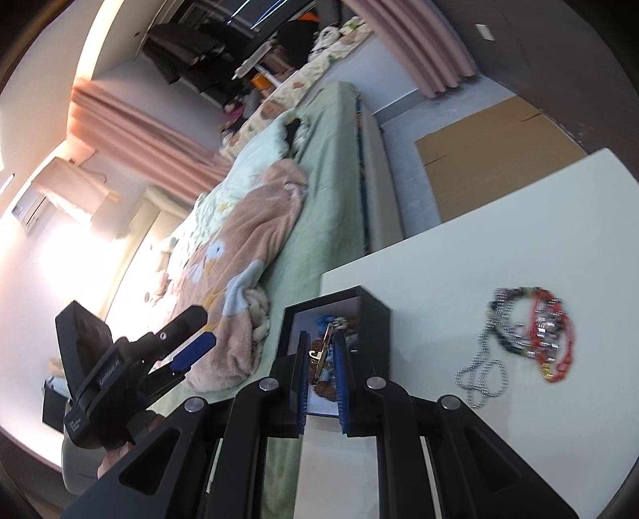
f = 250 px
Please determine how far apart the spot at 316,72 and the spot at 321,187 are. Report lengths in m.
1.251
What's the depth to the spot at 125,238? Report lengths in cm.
177.8
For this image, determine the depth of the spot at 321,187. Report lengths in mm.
542
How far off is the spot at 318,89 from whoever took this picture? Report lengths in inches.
47.7
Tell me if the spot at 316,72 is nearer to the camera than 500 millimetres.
nope
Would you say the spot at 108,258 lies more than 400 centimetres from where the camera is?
nope
